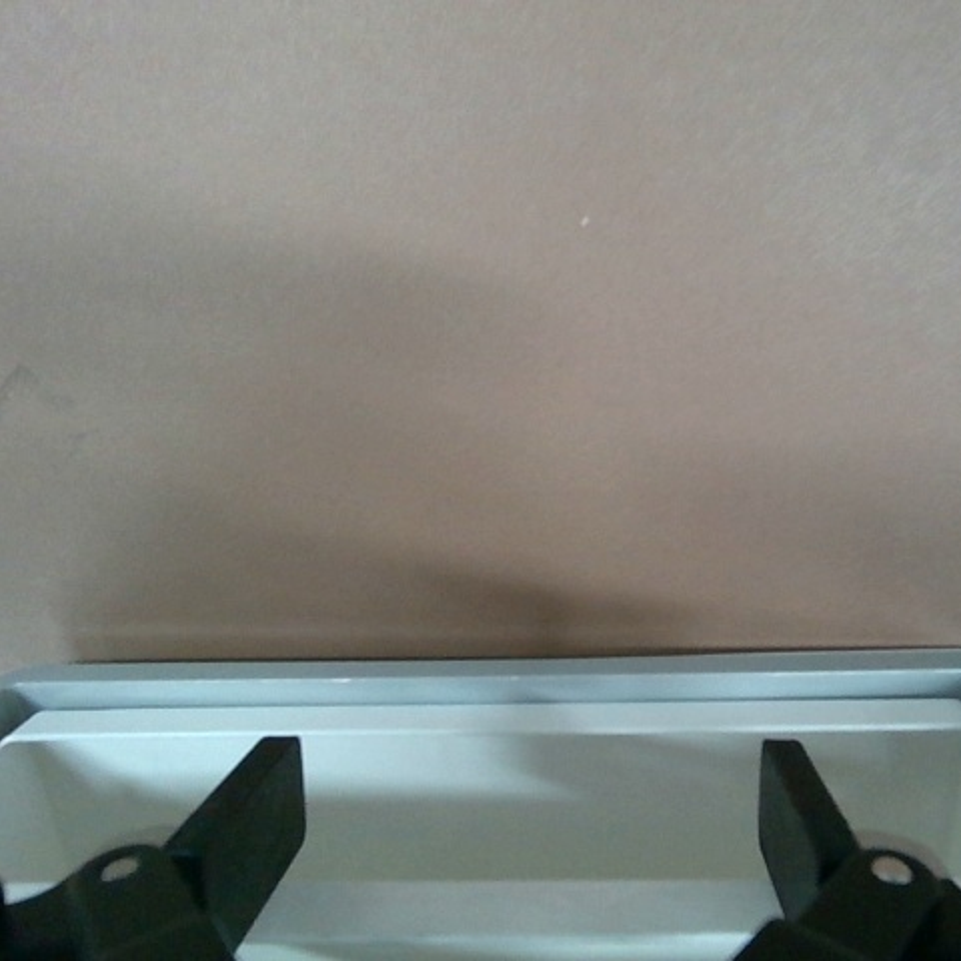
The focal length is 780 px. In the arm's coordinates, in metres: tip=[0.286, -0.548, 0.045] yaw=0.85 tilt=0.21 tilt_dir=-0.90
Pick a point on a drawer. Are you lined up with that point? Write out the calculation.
Drawer: at (535, 691)
Where the gripper would land: (532, 782)
Gap right in the picture ≈ -0.004 m
Gap up in the picture ≈ -0.002 m
Picture right, in the arm's axes = (cos(yaw), sin(yaw)) = (cos(0.85), sin(0.85)) = (0.660, 0.751)
Picture up, in the arm's axes = (-sin(yaw), cos(yaw)) = (-0.751, 0.660)
Move = gap right × picture right + gap up × picture up = -0.004 × (0.660, 0.751) + (-0.002) × (-0.751, 0.660) = (-0.001, -0.004) m
Goal = tip + move = (0.286, -0.548) + (-0.001, -0.004) = (0.285, -0.552) m
Distance to move = √((-0.001)² + (-0.004)²) = 0.004 m
Lined up (within 0.02 m)? 0.004 < 0.02, so yes
